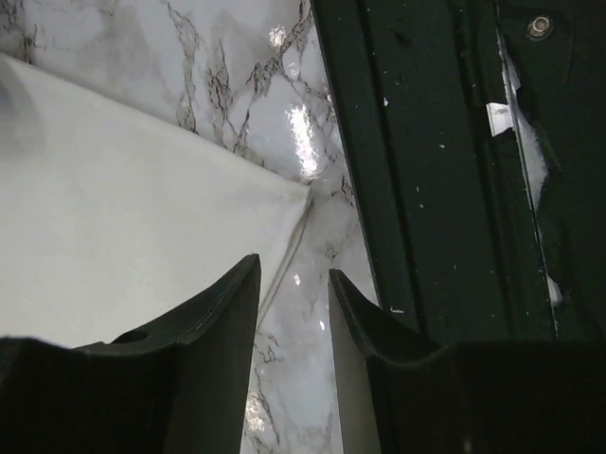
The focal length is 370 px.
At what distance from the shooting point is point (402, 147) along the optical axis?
0.19 m

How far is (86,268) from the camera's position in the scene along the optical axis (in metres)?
0.24

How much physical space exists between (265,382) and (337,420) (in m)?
0.05

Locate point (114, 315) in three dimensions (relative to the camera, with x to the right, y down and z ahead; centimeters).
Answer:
(-12.5, 5.5, 24.1)

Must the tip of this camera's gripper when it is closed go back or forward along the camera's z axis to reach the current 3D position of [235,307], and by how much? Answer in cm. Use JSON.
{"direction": "back", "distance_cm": 3.5}

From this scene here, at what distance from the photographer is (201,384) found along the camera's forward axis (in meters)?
0.08

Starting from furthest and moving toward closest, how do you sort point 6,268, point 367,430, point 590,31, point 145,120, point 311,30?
point 6,268 → point 145,120 → point 311,30 → point 590,31 → point 367,430

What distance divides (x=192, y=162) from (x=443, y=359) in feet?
0.68

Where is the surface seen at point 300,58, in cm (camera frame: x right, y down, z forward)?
(-0.3, -9.4, 20.1)

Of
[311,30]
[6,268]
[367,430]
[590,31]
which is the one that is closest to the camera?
[367,430]

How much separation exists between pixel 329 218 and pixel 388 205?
3.2 centimetres

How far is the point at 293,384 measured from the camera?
0.705 feet

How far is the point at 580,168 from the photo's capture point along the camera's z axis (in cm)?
16.9

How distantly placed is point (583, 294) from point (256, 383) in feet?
0.58

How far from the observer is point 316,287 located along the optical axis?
207mm

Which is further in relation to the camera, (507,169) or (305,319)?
(305,319)

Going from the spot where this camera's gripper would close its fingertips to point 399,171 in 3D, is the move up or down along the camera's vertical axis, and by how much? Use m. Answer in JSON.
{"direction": "up", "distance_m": 0.050}

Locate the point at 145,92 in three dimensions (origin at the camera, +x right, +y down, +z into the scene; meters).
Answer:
(-0.098, -0.085, 0.225)

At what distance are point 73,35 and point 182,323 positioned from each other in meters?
0.24

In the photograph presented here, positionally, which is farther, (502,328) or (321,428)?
(321,428)

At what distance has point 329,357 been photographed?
208mm

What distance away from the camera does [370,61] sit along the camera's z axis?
0.630 feet

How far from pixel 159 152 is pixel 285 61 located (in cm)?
9.3

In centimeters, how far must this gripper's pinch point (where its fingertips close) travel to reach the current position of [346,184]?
7.3

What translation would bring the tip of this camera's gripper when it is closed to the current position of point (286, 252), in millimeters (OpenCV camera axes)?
(-4, -7, 61)

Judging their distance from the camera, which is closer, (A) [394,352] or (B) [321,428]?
(A) [394,352]

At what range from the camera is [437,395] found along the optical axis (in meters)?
0.04
